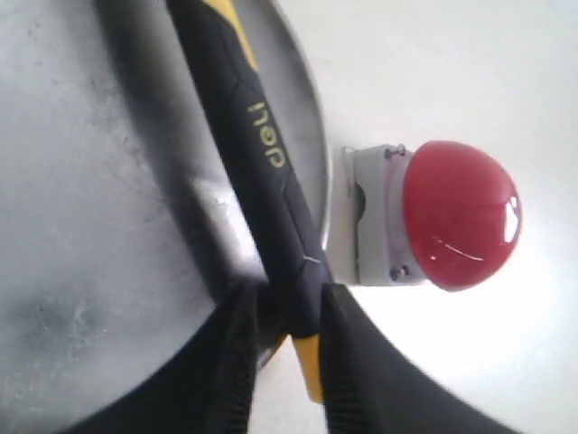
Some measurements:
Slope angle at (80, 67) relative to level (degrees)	4
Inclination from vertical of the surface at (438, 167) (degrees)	31
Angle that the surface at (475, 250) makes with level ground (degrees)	41
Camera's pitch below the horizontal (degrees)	45
